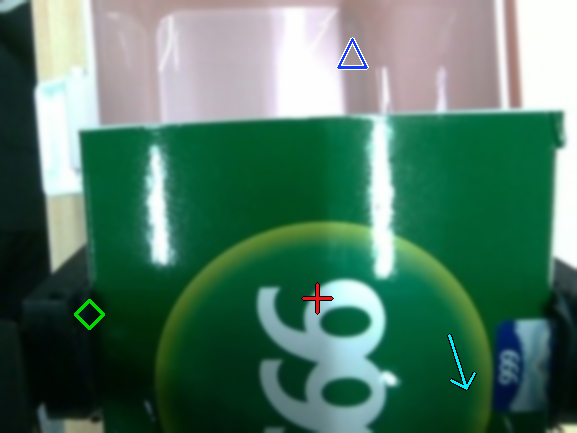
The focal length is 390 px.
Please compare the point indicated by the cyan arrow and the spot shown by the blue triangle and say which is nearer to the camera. The point indicated by the cyan arrow is closer.
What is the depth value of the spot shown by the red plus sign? It's about 6.9 centimetres away.
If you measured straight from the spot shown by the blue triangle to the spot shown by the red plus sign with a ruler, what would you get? I'd say 25.3 centimetres.
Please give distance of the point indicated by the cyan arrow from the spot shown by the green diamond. approx 6.9 centimetres
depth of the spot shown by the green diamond Around 6.8 centimetres.
